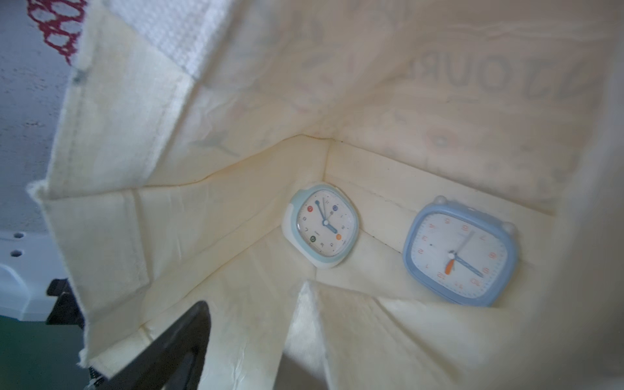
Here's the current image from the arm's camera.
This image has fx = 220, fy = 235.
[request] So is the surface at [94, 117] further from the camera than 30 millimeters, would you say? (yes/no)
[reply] Yes
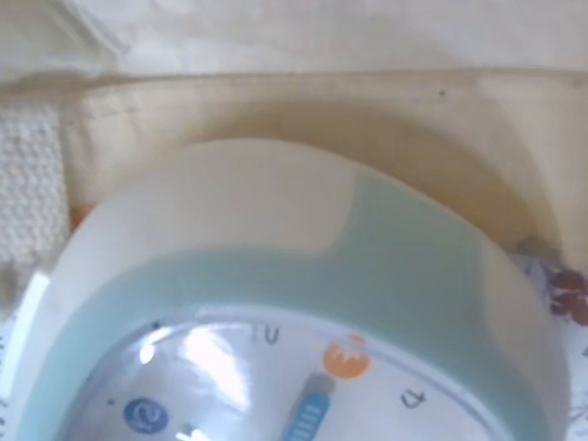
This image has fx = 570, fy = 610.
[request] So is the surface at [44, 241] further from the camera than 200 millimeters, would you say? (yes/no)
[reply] No
